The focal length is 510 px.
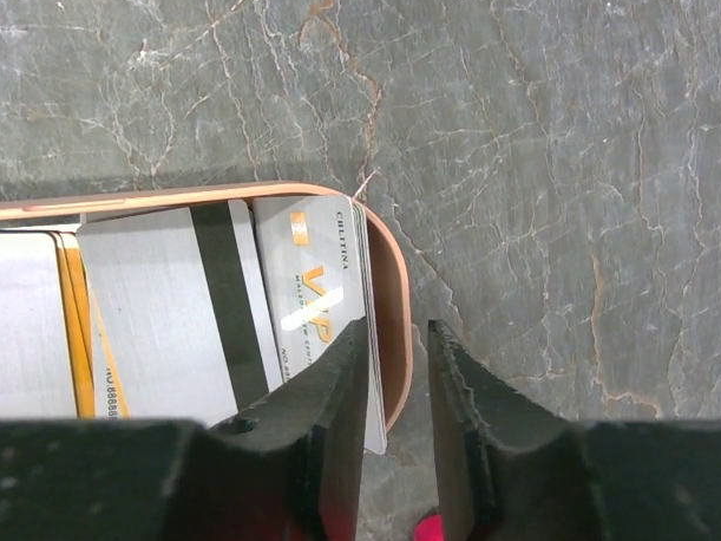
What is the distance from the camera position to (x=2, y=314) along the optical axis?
0.177m

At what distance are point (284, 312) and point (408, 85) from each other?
0.334 ft

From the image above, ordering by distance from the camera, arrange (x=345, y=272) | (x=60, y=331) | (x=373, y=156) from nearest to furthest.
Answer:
1. (x=345, y=272)
2. (x=60, y=331)
3. (x=373, y=156)

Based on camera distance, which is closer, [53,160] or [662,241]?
[53,160]

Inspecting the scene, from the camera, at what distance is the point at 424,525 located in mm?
246

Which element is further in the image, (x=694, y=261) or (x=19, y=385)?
(x=694, y=261)

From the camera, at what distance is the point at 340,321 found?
16.6cm

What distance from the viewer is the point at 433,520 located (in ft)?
0.803

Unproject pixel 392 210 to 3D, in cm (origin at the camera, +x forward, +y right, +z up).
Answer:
(21.3, 1.4, 2.5)

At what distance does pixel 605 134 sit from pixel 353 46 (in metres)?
0.123

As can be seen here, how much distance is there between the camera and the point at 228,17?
18.5 cm

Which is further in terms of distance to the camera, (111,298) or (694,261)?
(694,261)

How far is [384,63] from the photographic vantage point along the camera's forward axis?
199mm

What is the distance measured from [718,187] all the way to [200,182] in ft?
0.822

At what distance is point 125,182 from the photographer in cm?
18.9

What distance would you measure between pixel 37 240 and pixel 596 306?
236 millimetres

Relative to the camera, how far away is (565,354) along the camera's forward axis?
0.814 feet

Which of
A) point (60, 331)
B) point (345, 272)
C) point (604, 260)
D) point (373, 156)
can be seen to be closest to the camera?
point (345, 272)

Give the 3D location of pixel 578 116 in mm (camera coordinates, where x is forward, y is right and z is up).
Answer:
(223, 99, 70)

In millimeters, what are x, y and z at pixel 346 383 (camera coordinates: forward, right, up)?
(107, -3, -23)

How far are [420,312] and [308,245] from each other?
7.6cm

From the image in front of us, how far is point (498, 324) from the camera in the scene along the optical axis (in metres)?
0.236

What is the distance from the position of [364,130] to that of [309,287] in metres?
0.070
